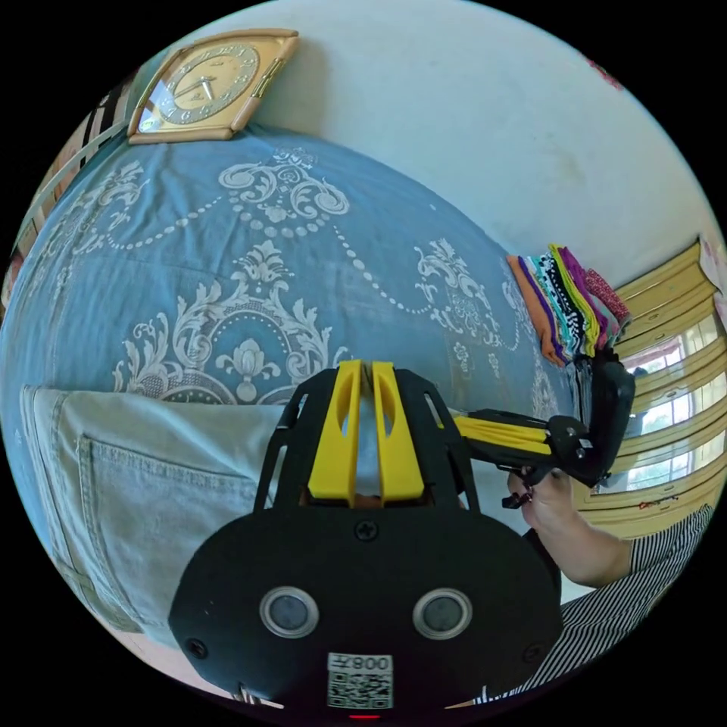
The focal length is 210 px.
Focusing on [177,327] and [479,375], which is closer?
[177,327]

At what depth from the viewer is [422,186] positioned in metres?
0.922

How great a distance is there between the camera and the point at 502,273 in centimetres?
109.0

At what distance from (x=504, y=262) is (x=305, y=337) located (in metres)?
1.492

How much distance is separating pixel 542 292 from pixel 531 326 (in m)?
0.262

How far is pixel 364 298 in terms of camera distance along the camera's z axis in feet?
1.711

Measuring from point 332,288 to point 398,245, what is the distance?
34.1cm

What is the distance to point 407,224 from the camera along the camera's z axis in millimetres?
715

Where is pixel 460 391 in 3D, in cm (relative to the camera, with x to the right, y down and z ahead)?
(27.9, 6.0, 60.3)

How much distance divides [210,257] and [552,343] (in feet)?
5.470

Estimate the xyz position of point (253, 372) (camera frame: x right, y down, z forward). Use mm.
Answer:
(-208, 3, 358)

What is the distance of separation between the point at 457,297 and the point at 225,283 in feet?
2.437

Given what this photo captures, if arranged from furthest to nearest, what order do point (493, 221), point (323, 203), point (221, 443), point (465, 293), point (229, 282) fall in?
1. point (493, 221)
2. point (465, 293)
3. point (323, 203)
4. point (229, 282)
5. point (221, 443)

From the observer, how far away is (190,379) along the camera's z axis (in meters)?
0.300

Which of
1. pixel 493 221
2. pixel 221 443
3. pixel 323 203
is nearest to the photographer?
pixel 221 443

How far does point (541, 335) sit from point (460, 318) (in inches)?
34.55

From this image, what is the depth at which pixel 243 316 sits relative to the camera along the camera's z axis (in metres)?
0.372

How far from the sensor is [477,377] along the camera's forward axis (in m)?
0.664

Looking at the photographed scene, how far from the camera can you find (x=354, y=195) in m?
0.622

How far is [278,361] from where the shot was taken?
386 millimetres

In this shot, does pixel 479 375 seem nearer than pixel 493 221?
Yes

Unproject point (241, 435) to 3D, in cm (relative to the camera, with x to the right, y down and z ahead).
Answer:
(-19.4, 10.0, 28.9)

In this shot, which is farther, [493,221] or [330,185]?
[493,221]
